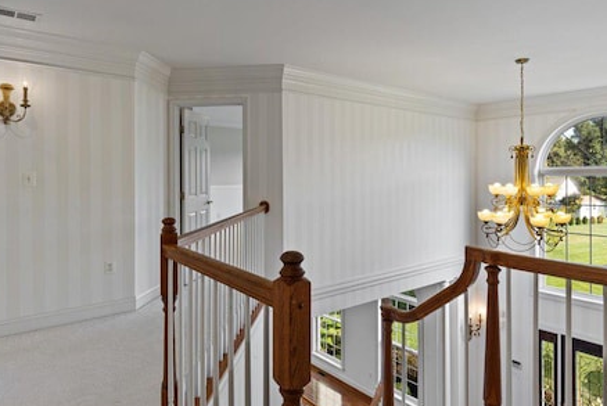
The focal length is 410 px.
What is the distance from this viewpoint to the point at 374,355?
22.3 feet

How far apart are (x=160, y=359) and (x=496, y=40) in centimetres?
354

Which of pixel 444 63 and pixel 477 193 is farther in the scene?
pixel 477 193

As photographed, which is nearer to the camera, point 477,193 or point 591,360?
point 591,360

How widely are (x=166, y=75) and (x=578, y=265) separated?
12.9ft

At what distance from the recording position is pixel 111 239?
11.8 ft

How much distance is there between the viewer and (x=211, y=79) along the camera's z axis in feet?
13.9

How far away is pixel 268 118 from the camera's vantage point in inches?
168

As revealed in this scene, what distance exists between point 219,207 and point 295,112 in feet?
11.9

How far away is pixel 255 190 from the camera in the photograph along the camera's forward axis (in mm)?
4361

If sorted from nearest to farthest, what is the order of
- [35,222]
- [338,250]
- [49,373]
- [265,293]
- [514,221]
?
[265,293] < [49,373] < [35,222] < [514,221] < [338,250]

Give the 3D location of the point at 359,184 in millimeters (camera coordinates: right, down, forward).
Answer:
(678, -228, 5047)

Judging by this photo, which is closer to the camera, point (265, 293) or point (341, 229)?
point (265, 293)

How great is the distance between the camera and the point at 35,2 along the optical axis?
254 centimetres

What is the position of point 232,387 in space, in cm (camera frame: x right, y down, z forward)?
(-24, 62, 143)

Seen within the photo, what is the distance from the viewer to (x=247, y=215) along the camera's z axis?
3567 millimetres

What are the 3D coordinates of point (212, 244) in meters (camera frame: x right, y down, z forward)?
(-0.57, 0.26, 2.59)

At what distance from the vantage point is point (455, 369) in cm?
616

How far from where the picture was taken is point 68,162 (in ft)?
11.0

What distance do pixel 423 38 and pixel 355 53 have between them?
66 centimetres

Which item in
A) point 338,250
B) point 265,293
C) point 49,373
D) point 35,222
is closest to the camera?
point 265,293

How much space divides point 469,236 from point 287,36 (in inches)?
183

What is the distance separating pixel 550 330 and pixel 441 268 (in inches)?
60.8
